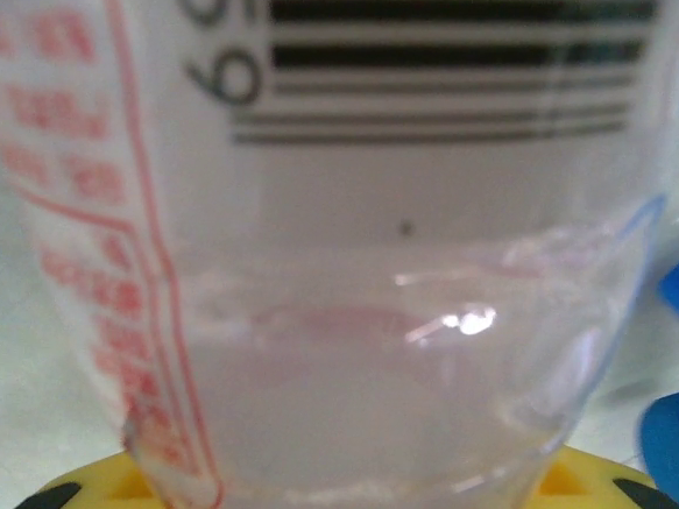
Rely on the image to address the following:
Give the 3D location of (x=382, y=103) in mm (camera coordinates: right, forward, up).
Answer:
(8, 90, 30)

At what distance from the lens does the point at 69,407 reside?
0.099 m

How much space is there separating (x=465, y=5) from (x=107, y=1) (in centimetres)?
6.4

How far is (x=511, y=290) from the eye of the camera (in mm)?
109

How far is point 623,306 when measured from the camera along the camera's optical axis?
0.107 m

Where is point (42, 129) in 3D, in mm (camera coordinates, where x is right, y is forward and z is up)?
(-53, 81, 22)

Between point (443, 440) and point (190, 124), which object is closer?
point (443, 440)

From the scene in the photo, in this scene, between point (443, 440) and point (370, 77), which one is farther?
point (370, 77)

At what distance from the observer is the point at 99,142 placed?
83 millimetres

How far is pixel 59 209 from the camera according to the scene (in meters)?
0.086

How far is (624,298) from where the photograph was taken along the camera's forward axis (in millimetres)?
107

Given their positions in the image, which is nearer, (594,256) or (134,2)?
(134,2)

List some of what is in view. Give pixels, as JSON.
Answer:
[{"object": "clear red-printed bottle", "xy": [360, 330]}]

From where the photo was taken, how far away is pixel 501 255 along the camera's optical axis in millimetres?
107

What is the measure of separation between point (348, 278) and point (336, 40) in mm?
47

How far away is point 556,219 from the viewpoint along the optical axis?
4.14 inches

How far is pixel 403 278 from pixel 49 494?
0.073 meters
